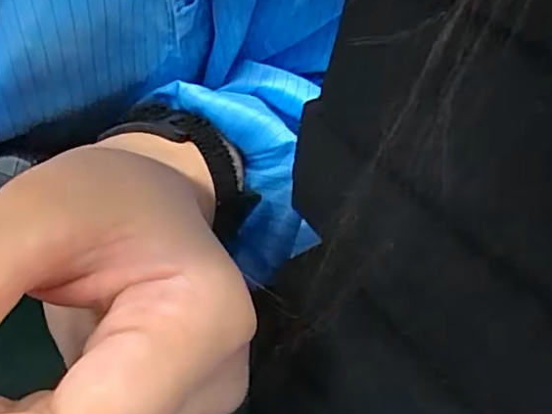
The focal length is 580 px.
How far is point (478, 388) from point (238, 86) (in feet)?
0.536

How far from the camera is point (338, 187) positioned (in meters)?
0.159

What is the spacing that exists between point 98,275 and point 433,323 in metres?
0.079

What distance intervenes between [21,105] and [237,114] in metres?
0.078

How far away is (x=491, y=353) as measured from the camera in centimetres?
13.2

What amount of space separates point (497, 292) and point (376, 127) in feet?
0.144

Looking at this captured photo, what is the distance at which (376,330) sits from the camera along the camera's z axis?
6.23 inches

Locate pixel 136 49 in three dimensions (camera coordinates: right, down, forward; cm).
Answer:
(-5.1, -5.6, 21.2)

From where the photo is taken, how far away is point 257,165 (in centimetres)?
22.4

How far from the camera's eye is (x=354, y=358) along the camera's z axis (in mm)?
163

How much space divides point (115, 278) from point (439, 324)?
75 millimetres

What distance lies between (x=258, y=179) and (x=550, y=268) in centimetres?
12.4

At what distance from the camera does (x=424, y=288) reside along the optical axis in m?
0.145

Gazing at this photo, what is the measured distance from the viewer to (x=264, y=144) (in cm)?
22.2

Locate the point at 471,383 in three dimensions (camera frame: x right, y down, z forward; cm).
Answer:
(4.3, 4.0, 13.7)

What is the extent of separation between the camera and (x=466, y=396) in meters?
0.138

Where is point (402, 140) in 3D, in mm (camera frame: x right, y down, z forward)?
(26, -13, 138)

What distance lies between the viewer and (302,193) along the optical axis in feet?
0.559
